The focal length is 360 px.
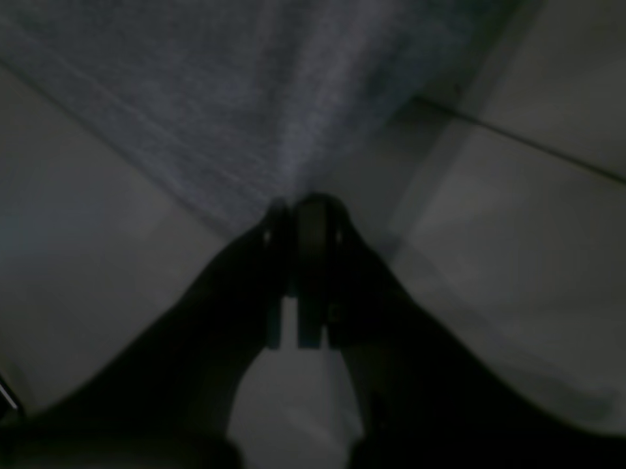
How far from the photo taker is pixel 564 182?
0.076 meters

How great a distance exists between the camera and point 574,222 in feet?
0.257

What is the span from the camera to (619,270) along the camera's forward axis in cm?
7.8

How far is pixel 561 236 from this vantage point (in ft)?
0.263

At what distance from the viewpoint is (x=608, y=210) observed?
7.5 centimetres

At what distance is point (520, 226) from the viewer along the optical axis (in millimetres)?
83

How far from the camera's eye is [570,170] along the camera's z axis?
75 millimetres

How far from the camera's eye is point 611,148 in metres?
0.071
